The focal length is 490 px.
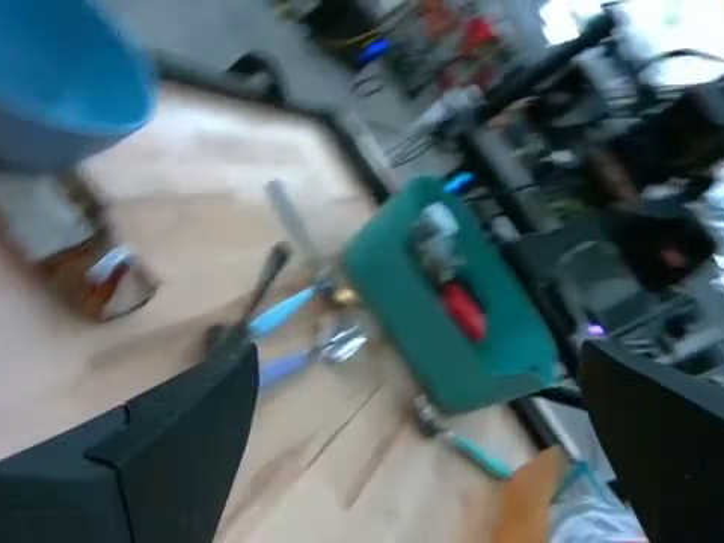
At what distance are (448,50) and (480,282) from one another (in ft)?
17.790

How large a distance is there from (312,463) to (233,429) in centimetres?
27.7

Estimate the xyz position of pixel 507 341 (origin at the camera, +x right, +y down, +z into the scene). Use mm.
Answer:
(196, 94, 651)

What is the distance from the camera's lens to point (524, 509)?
0.489m

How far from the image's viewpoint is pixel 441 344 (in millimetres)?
514

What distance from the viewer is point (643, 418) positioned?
0.273 feet

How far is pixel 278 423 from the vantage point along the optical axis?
345 mm

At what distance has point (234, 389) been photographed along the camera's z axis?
9.3 cm

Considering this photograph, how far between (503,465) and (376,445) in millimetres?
229

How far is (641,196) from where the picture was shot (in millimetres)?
370

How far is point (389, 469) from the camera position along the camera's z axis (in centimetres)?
41.4

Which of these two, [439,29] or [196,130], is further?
[439,29]

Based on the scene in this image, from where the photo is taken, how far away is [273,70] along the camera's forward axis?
0.642 metres

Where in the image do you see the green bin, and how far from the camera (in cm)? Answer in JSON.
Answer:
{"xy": [454, 325], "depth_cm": 50.3}

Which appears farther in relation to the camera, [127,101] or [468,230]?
[468,230]

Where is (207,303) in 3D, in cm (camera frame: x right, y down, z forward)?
(-11.2, 2.4, 35.8)

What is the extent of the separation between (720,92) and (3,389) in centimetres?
50.2

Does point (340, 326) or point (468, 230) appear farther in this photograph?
point (468, 230)
